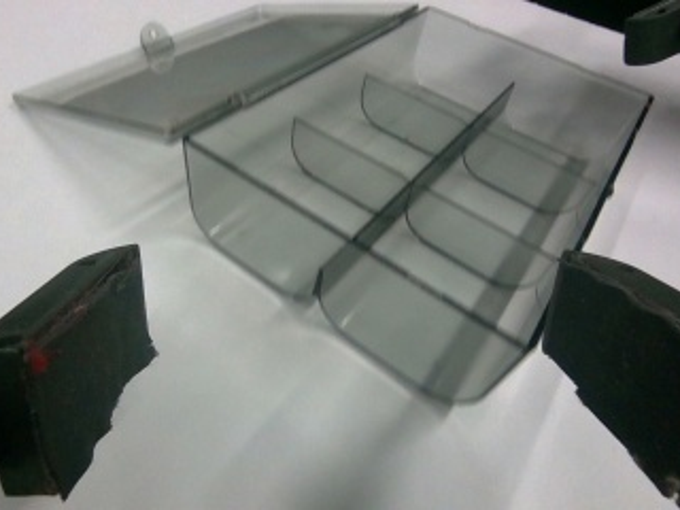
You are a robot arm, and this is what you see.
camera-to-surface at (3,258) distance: 159 mm
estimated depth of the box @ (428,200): 215 mm
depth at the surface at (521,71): 253 mm
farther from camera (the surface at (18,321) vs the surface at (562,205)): The surface at (562,205)
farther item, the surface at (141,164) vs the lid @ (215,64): The lid @ (215,64)
